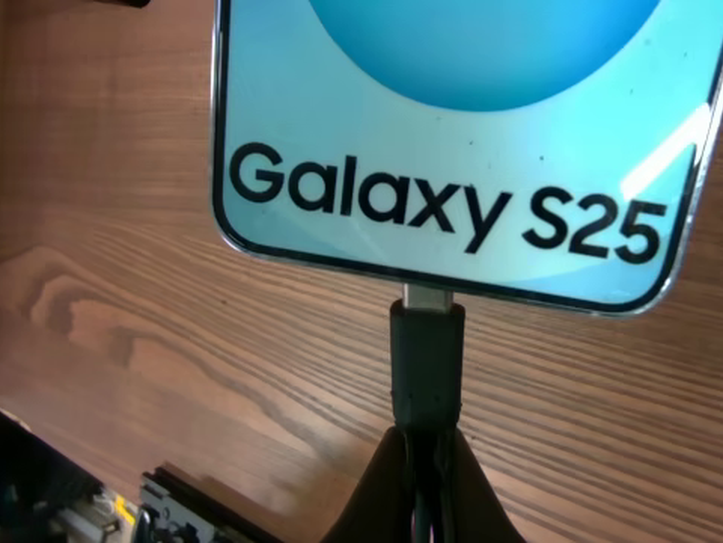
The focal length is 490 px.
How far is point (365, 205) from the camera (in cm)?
6.7
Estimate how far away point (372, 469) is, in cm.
7.3
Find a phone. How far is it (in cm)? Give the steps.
Location: (463, 141)
Edge pixels: (213, 157), (708, 157)
Size in the image = 708 - 213 = 495 px
True size ≈ 6.5 cm
Distance = focal length * true size / size in the image = 490 * 6.5 / 495 = 6.4 cm
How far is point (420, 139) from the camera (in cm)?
6.5
